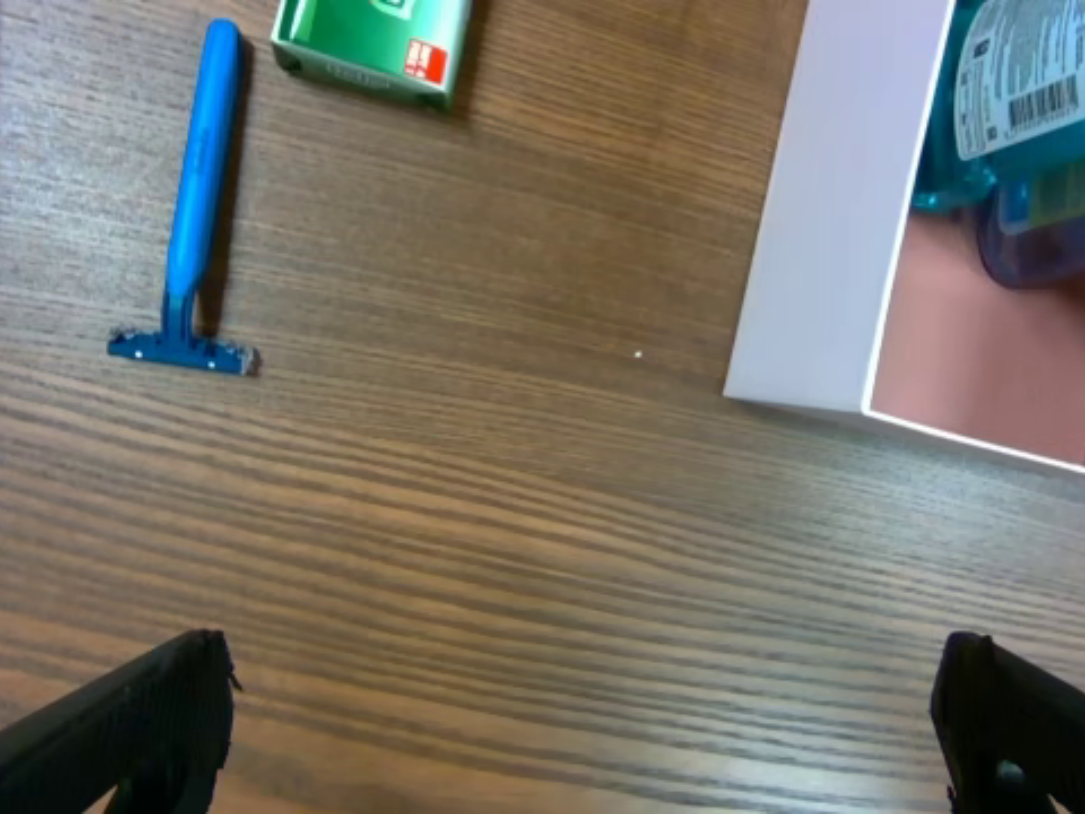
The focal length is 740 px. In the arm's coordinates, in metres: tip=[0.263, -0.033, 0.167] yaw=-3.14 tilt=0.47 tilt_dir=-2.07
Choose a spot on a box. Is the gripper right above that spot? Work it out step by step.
Box: at (383, 46)
Spot straight below the gripper: (466, 474)
Gap right in the picture ≈ -0.029 m
Gap up in the picture ≈ 0.142 m
Picture right, in the arm's axes = (cos(yaw), sin(yaw)) = (cos(-3.14), sin(-3.14)) = (-1.000, -0.002)
Picture up, in the arm's axes = (-sin(yaw), cos(yaw)) = (0.002, -1.000)
Move = gap right × picture right + gap up × picture up = -0.029 × (-1.000, -0.002) + 0.142 × (0.002, -1.000) = (0.029, -0.142) m
Goal = tip + move = (0.263, -0.033) + (0.029, -0.142) = (0.292, -0.175) m
Distance to move = √(0.029² + (-0.142)²) = 0.145 m
Lined up (within 0.02 m)? 0.145 ≥ 0.02, so no
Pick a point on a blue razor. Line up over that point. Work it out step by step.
Blue razor: at (175, 347)
Spot straight below the gripper: (466, 474)
Gap right in the picture ≈ -0.095 m
Gap up in the picture ≈ 0.046 m
Picture right, in the arm's axes = (cos(yaw), sin(yaw)) = (cos(-3.14), sin(-3.14)) = (-1.000, -0.002)
Picture up, in the arm's axes = (-sin(yaw), cos(yaw)) = (0.002, -1.000)
Move = gap right × picture right + gap up × picture up = -0.095 × (-1.000, -0.002) + 0.046 × (0.002, -1.000) = (0.095, -0.046) m
Goal = tip + move = (0.263, -0.033) + (0.095, -0.046) = (0.358, -0.079) m
Distance to move = √(0.095² + (-0.046)²) = 0.106 m
Lined up to begin with (within 0.02 m)? 0.106 ≥ 0.02, so no
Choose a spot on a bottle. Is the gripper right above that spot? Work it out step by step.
Bottle: at (1079, 78)
Spot straight below the gripper: (466, 474)
Gap right in the picture ≈ 0.176 m
Gap up in the picture ≈ 0.130 m
Picture right, in the arm's axes = (cos(yaw), sin(yaw)) = (cos(-3.14), sin(-3.14)) = (-1.000, -0.002)
Picture up, in the arm's axes = (-sin(yaw), cos(yaw)) = (0.002, -1.000)
Move = gap right × picture right + gap up × picture up = 0.176 × (-1.000, -0.002) + 0.130 × (0.002, -1.000) = (-0.176, -0.130) m
Goal = tip + move = (0.263, -0.033) + (-0.176, -0.130) = (0.087, -0.163) m
Distance to move = √((-0.176)² + (-0.130)²) = 0.219 m
Lined up (within 0.02 m)? 0.219 ≥ 0.02, so no
